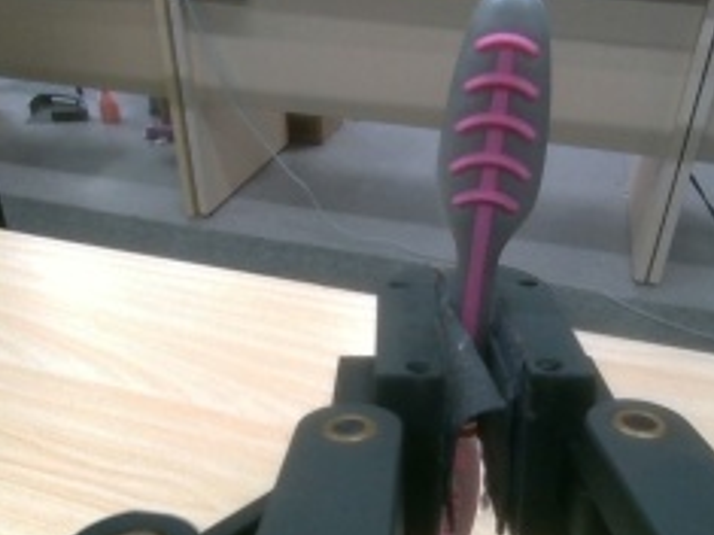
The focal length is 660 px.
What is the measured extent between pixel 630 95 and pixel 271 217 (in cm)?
96.1

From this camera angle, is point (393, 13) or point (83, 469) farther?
point (393, 13)

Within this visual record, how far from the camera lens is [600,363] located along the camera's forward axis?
1.147 ft

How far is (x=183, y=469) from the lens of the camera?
0.293m

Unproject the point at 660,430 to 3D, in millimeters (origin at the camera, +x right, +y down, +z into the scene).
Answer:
(33, 17, 68)

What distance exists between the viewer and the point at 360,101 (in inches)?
60.20

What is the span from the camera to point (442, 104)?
57.87 inches

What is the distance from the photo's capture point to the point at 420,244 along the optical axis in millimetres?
1704

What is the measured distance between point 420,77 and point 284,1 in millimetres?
339

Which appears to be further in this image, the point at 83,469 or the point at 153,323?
the point at 153,323

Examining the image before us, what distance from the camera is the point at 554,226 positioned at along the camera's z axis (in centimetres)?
179.7

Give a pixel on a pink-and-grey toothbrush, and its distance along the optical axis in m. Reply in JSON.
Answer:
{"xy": [490, 107], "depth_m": 0.096}

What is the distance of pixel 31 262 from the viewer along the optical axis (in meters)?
0.436

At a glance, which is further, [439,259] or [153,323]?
[439,259]

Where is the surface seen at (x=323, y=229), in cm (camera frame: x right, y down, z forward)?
(-8.6, -10.1, 177.5)

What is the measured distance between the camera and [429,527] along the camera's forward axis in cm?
8.1

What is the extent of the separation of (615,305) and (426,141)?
102.7 centimetres

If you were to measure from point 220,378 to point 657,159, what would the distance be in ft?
4.550
